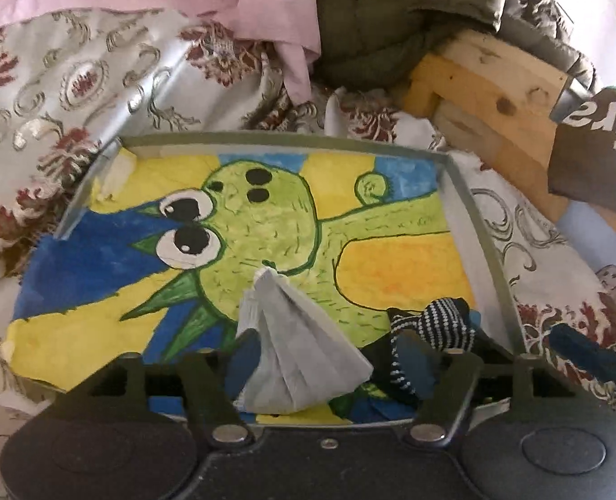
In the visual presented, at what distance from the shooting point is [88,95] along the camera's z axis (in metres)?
0.280

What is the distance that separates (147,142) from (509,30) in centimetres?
54.1

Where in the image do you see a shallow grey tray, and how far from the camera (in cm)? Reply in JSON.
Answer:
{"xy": [474, 215], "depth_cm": 27.6}

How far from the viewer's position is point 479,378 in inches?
3.11

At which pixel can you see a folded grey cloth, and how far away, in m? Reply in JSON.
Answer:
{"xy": [294, 350], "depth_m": 0.180}

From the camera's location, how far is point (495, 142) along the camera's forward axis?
1.221 feet

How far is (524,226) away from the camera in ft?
0.966

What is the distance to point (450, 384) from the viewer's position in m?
0.075

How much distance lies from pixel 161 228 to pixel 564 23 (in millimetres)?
817

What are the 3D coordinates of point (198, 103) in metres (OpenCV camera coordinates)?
(-0.127, -0.168, 0.346)

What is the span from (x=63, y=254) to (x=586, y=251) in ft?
1.702

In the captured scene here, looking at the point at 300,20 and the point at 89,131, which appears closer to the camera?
the point at 89,131

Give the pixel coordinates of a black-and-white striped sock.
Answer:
[438,319]

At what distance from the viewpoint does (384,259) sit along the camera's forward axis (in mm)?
269

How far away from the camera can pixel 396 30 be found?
0.415m

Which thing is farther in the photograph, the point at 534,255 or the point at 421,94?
the point at 421,94

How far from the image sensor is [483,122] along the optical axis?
0.382 meters

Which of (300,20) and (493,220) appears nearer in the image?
(493,220)

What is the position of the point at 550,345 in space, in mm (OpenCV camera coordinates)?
(186, 74, 203)

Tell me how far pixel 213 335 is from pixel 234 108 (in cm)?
27.2
